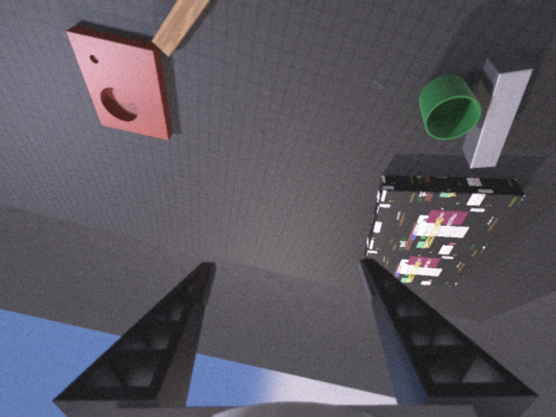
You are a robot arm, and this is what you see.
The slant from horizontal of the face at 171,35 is 0°.
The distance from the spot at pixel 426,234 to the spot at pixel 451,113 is 15 cm.
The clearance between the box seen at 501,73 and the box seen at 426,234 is 4 cm.
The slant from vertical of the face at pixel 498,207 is 90°.
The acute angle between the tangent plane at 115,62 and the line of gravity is 90°.
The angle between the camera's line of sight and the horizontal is 40°.
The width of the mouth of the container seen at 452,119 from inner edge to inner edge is 3 cm.
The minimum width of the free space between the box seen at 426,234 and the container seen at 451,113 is 7 cm.
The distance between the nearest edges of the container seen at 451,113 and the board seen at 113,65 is 22 cm.
